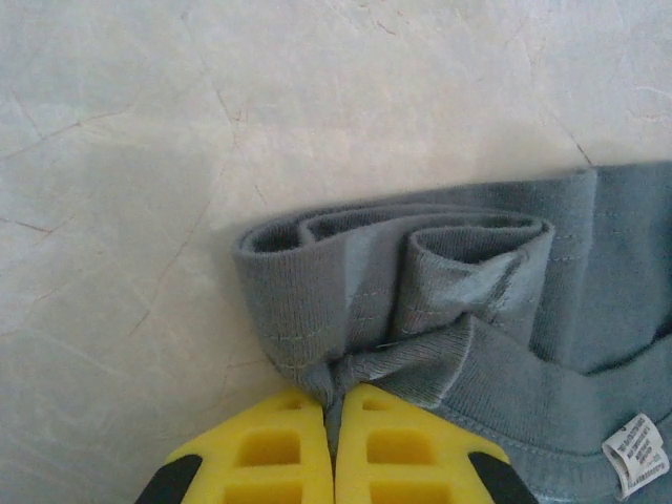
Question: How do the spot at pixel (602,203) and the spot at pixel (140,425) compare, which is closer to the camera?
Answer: the spot at pixel (140,425)

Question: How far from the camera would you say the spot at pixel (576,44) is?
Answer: 0.121 m

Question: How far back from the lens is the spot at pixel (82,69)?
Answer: 0.071 m

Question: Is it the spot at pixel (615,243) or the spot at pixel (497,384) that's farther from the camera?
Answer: the spot at pixel (615,243)

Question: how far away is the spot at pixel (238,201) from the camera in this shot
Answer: 0.084 m

